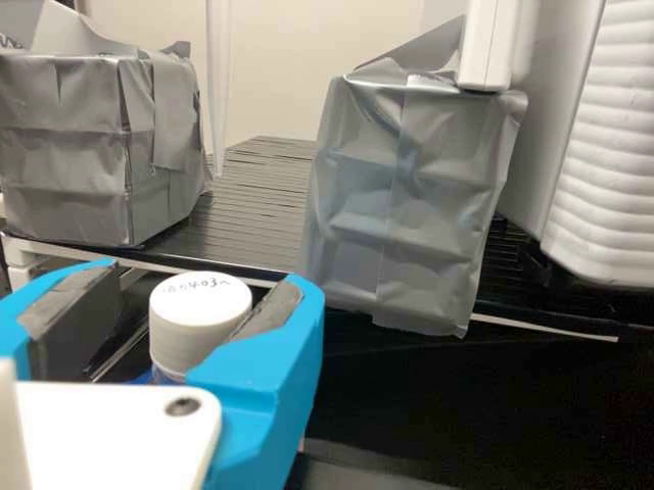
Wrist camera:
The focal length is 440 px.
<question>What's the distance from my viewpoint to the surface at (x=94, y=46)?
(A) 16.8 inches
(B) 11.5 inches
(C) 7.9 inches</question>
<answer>(B)</answer>
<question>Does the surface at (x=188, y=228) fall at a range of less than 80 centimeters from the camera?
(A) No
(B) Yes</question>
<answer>(B)</answer>
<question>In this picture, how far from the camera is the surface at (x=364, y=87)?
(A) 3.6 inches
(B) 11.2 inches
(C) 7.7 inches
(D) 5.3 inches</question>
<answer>(C)</answer>
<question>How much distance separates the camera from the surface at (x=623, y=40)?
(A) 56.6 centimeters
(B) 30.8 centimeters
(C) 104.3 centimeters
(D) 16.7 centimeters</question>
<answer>(D)</answer>
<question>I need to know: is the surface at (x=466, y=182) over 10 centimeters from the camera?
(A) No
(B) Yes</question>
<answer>(B)</answer>
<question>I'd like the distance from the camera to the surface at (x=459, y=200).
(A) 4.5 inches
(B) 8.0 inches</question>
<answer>(B)</answer>
